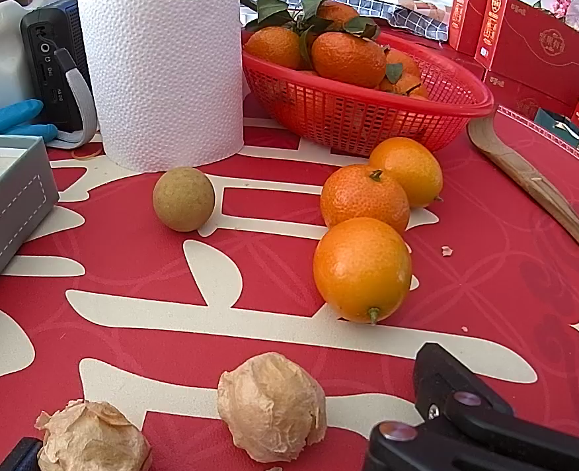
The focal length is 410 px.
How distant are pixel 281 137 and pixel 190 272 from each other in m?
0.121

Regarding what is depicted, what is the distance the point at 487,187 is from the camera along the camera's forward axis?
0.788ft

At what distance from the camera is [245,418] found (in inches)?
3.72

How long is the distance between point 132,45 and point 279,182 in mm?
97

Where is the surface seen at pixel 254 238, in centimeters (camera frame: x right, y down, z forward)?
(-1.5, 0.1, 17.1)

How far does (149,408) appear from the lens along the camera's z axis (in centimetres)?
10.9

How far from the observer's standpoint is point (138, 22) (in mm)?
151

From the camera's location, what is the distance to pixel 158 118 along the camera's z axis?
18.3cm

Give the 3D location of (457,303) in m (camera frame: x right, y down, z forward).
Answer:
(0.071, 0.025, 0.160)

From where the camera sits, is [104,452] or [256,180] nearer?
[104,452]

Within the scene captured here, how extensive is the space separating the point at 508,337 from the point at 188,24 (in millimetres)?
188

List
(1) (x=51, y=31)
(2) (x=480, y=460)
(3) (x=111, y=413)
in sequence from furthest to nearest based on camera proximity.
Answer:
(1) (x=51, y=31) → (3) (x=111, y=413) → (2) (x=480, y=460)

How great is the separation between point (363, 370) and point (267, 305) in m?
0.041

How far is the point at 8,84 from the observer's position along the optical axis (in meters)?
0.201

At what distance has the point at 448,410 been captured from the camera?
0.265 ft

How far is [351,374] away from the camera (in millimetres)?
128

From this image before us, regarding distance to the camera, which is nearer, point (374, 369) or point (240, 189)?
point (374, 369)

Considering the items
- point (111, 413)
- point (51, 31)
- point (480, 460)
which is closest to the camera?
point (480, 460)

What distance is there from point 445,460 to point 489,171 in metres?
0.243

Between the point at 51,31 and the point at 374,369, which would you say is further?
the point at 51,31

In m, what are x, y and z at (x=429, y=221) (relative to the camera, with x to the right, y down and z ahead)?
(0.071, -0.009, 0.199)

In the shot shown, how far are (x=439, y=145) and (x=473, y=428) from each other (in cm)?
18.5

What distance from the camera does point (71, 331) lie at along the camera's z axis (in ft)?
0.411
